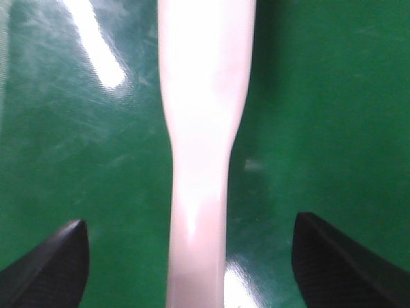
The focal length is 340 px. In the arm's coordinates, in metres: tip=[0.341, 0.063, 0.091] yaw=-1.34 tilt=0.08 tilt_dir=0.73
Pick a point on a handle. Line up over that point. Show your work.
Handle: at (198, 173)
Spot straight below the gripper: (191, 216)
Offset right in the image ≈ 0.003 m
Offset up in the image ≈ 0.016 m
Image right, in the arm's axes = (cos(yaw), sin(yaw)) = (cos(-1.34), sin(-1.34)) = (0.229, -0.973)
Image up, in the arm's axes = (-sin(yaw), cos(yaw)) = (0.973, 0.229)
Move = offset right × image right + offset up × image up = 0.003 × (0.229, -0.973) + 0.016 × (0.973, 0.229) = (0.016, 0.001) m
Target = tip + move = (0.341, 0.063) + (0.016, 0.001) = (0.357, 0.064) m
Distance to move = √(0.016² + 0.001²) = 0.016 m
Lined up to begin with (within 0.02 m)? 0.016 < 0.02, so yes
